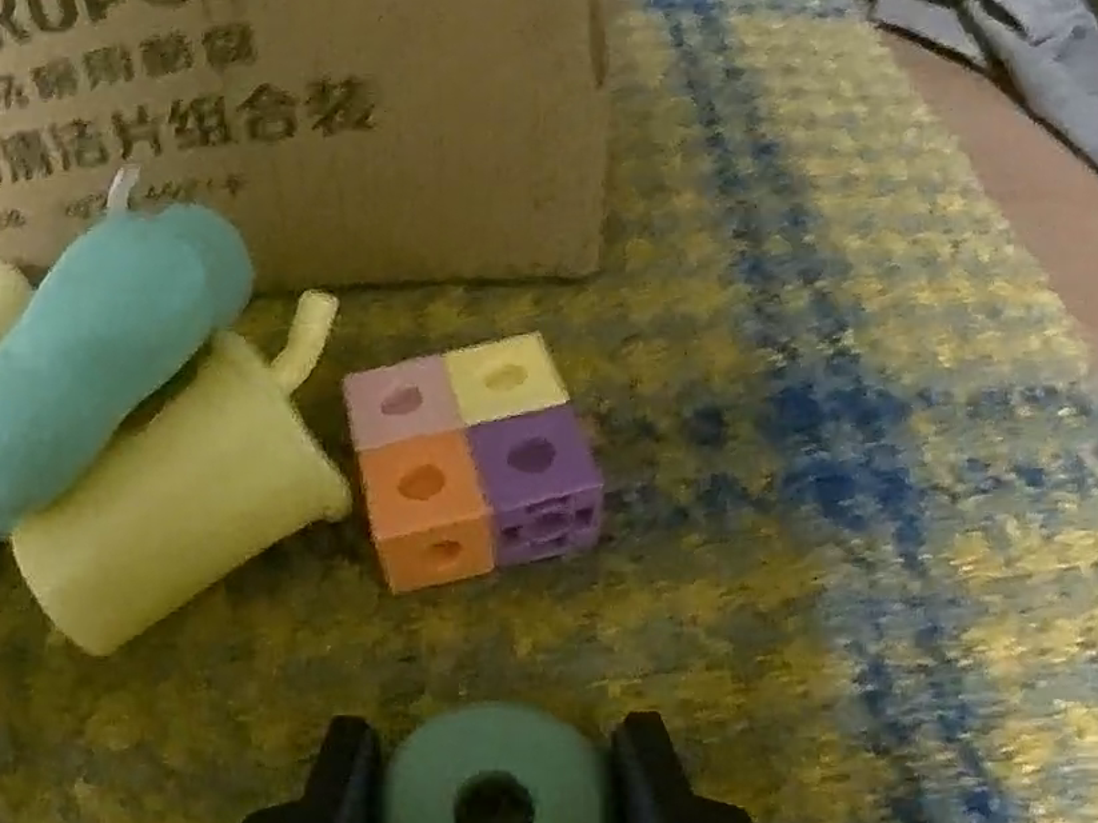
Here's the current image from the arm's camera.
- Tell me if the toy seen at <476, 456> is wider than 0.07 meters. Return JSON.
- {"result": false}
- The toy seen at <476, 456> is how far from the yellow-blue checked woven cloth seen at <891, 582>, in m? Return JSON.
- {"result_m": 0.083}
